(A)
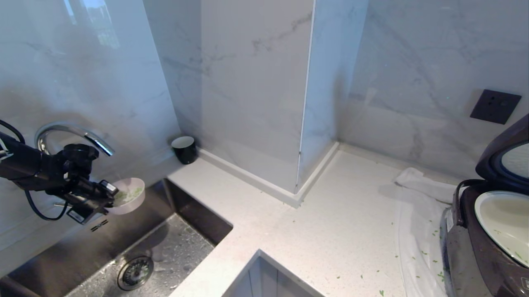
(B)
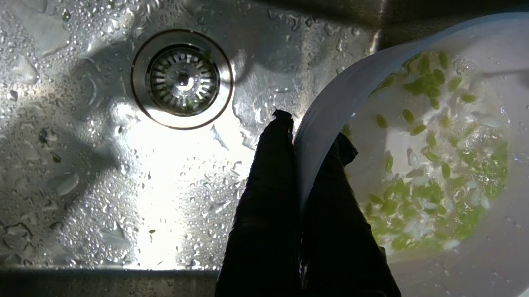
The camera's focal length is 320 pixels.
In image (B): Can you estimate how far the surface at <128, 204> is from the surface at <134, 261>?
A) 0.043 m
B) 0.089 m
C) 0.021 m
B)
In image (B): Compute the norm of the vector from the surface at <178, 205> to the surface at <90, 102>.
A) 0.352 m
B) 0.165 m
B)
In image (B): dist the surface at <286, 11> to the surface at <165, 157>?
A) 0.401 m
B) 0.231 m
B)
